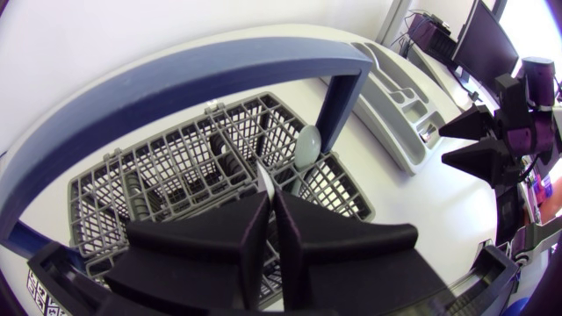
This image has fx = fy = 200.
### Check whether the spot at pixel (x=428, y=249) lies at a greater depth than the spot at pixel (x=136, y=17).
no

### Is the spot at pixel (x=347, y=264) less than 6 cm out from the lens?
yes

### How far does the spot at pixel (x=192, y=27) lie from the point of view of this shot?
I'd say 44.9 cm.

